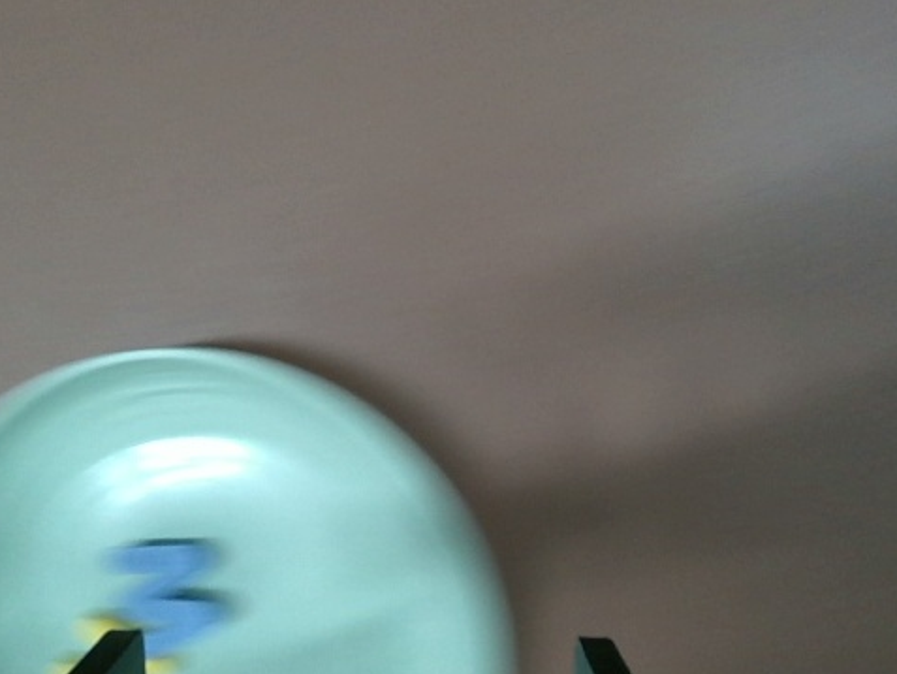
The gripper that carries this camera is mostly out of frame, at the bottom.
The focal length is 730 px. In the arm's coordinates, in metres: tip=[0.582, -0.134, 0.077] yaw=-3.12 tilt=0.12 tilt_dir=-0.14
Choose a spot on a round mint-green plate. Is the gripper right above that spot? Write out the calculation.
Round mint-green plate: pixel (345, 575)
Going straight down, the gripper lands at: (401, 574)
Offset right in the picture ≈ -0.019 m
Offset up in the picture ≈ -0.003 m
Picture right, in the arm's axes = (cos(yaw), sin(yaw)) = (cos(-3.12), sin(-3.12)) = (-1.000, -0.022)
Picture up, in the arm's axes = (-sin(yaw), cos(yaw)) = (0.022, -1.000)
Move = offset right * picture right + offset up * picture up = -0.019 * (-1.000, -0.022) + (-0.003) * (0.022, -1.000) = (0.019, 0.003) m
Target = tip + move = (0.582, -0.134) + (0.019, 0.003) = (0.601, -0.131) m
Length of the move = sqrt(0.019^2 + 0.003^2) = 0.019 m
Lined up (within 0.02 m)? 0.019 < 0.02, so yes
